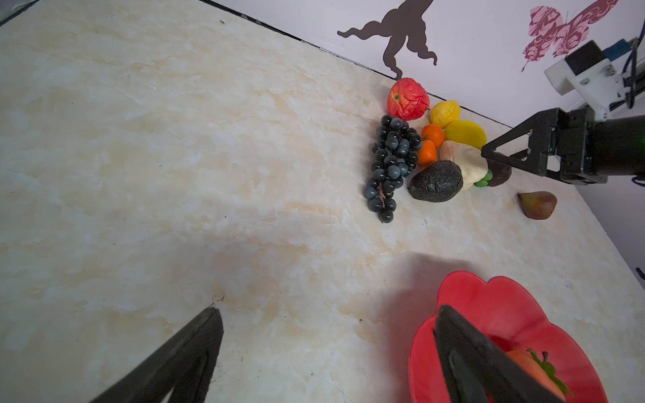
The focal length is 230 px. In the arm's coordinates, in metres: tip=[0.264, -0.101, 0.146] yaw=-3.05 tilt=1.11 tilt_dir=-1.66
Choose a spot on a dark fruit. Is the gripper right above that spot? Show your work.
Dark fruit: at (386, 216)
Where the gripper would land: (273, 341)
Gap right in the image ≈ 0.129 m
Gap up in the image ≈ 0.135 m
Image right, in the arm's axes = (cos(yaw), sin(yaw)) = (cos(-3.05), sin(-3.05)) = (-0.996, -0.091)
Image up, in the arm's axes = (-sin(yaw), cos(yaw)) = (0.091, -0.996)
Move = gap right × image right + gap up × image up = 0.129 × (-0.996, -0.091) + 0.135 × (0.091, -0.996) = (-0.116, -0.146) m
New position = tip + move = (0.264, -0.101) + (-0.116, -0.146) = (0.148, -0.247) m
Length of the move = √((-0.116)² + (-0.146)²) = 0.186 m
Lined up (within 0.02 m)? 0.186 ≥ 0.02, so no
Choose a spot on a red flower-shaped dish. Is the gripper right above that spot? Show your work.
Red flower-shaped dish: at (498, 305)
Where the gripper would land: (273, 341)
Gap right in the image ≈ 0.257 m
Gap up in the image ≈ 0.037 m
Image right, in the arm's axes = (cos(yaw), sin(yaw)) = (cos(-3.05), sin(-3.05)) = (-0.996, -0.091)
Image up, in the arm's axes = (-sin(yaw), cos(yaw)) = (0.091, -0.996)
Move = gap right × image right + gap up × image up = 0.257 × (-0.996, -0.091) + 0.037 × (0.091, -0.996) = (-0.253, -0.060) m
New position = tip + move = (0.264, -0.101) + (-0.253, -0.060) = (0.011, -0.161) m
Length of the move = √((-0.253)² + (-0.060)²) = 0.260 m
Lined up (within 0.02 m)? 0.260 ≥ 0.02, so no
